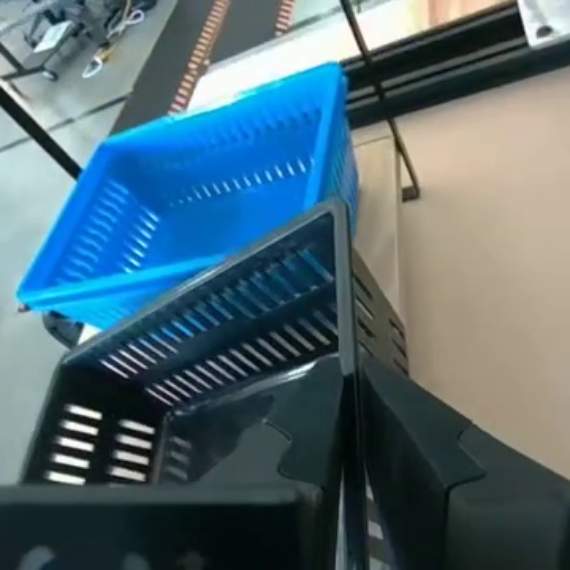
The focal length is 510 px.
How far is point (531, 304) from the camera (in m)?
0.243
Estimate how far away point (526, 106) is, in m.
0.318
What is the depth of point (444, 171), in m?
0.317
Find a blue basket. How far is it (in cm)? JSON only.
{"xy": [197, 181], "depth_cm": 30.9}
